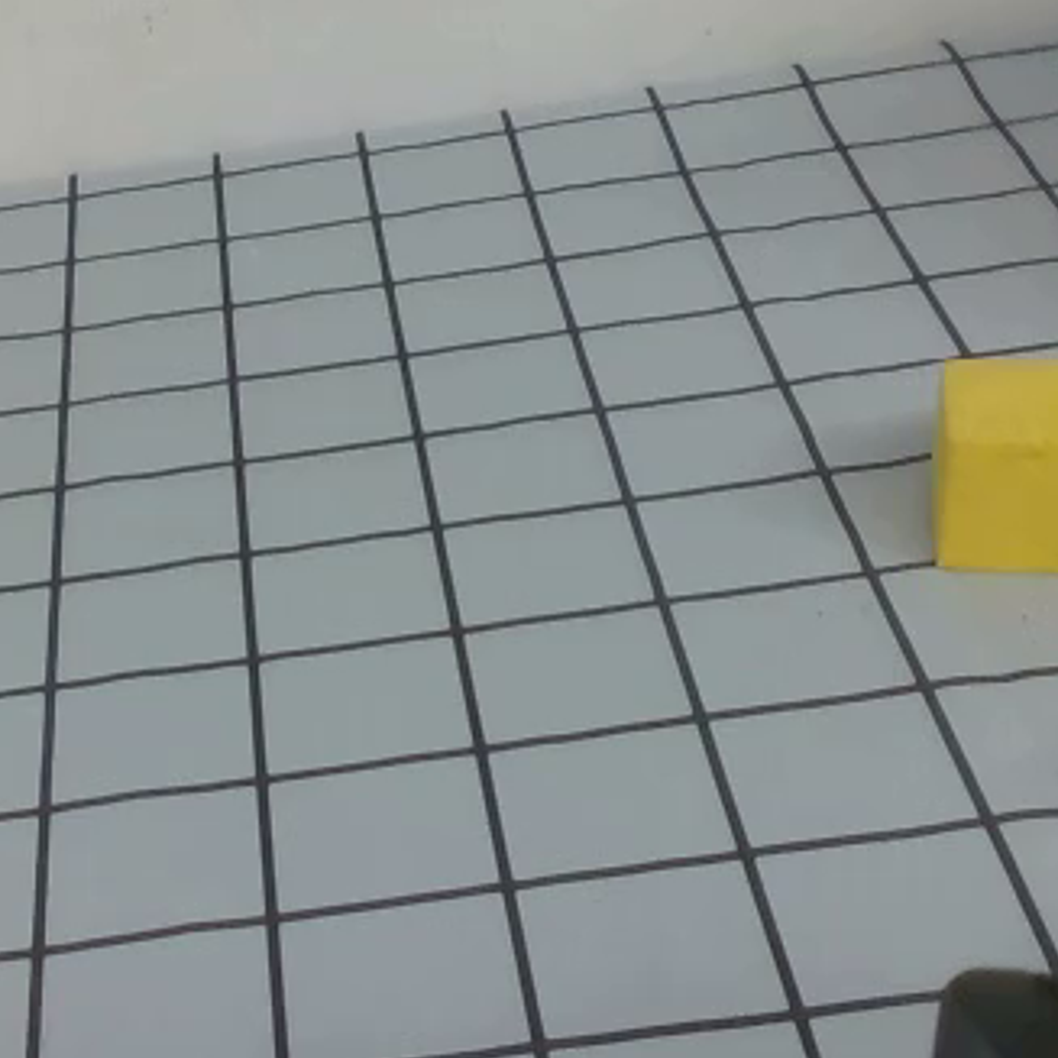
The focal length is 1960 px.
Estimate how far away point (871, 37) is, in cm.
69.5
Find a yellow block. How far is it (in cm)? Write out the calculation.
Pixel: (1030, 431)
Endpoints: (1027, 360), (1027, 571)
Size in the image = 571 − 360 = 211 px
Real size ≈ 5.0 cm
Distance = focal length × real size ÷ size in the image = 1960 × 5.0 ÷ 211 = 46.4 cm
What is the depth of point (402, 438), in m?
0.552
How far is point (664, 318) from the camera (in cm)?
58.4
